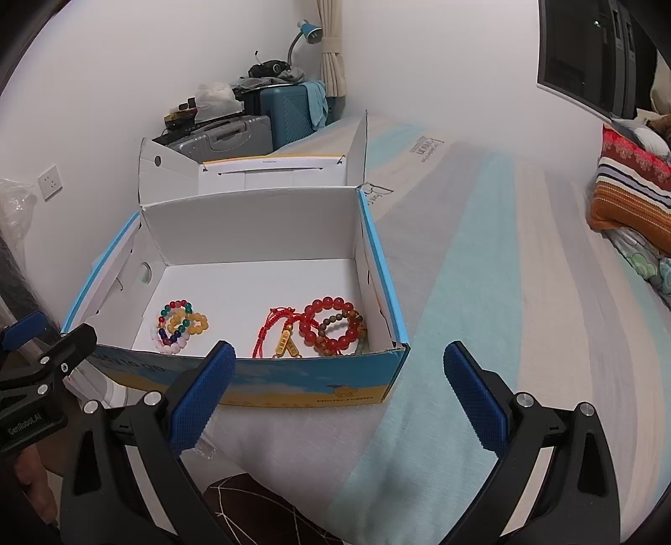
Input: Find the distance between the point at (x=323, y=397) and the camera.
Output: 20.8 centimetres
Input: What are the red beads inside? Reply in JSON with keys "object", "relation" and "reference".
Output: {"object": "red beads", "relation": "in", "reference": "open box"}
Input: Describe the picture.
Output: An open cardboard box holding beaded bracelets sits at the edge of a bed, with black and blue gripper jaws in the foreground and luggage by the wall behind.
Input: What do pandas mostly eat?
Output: Pandas mostly eat bamboo.
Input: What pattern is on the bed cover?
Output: The bed cover has wide stripes in pale blue, grey and cream.
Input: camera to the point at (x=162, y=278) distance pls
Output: 35.7 centimetres
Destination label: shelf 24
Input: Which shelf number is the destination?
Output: The destination is shelf 24.
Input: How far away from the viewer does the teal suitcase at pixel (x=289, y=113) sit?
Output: 94.8 centimetres
